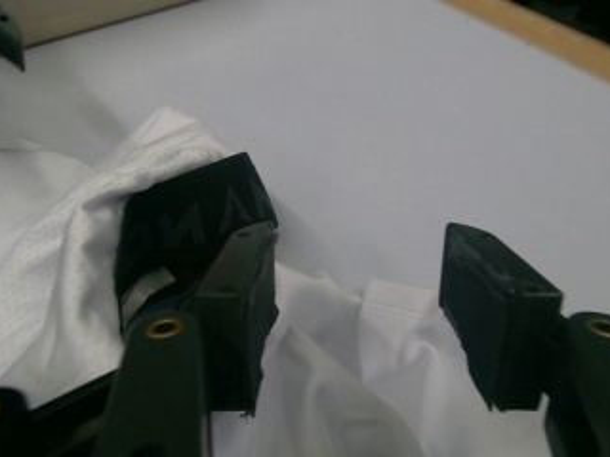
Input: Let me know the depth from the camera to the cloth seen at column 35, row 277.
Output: 0.150 m
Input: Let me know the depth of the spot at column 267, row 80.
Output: 0.289 m
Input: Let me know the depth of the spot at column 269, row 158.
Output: 0.242 m
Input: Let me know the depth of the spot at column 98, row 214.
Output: 0.141 m
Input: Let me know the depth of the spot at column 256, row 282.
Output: 0.077 m
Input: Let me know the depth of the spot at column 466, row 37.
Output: 0.331 m
